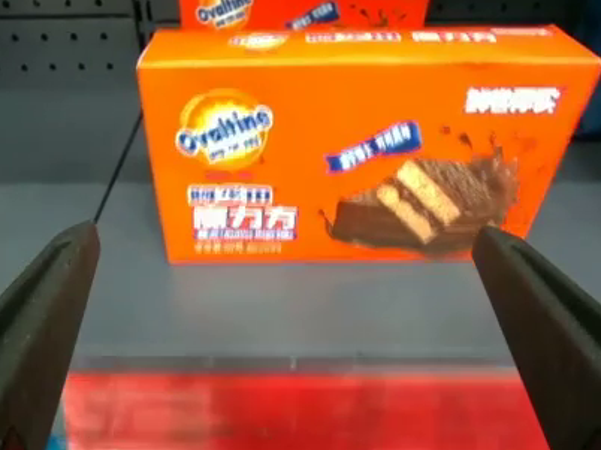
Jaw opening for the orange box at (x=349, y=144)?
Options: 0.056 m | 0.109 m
0.109 m
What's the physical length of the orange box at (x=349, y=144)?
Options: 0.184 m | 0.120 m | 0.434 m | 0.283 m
0.184 m
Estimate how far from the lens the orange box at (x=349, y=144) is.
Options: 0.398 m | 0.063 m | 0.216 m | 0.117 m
0.216 m
